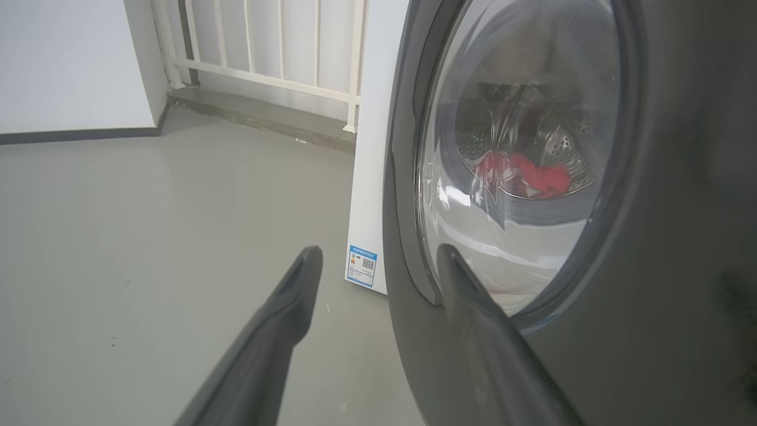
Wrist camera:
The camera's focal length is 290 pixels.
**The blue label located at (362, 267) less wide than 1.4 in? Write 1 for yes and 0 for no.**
0

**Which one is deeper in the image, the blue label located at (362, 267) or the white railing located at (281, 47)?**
The white railing.

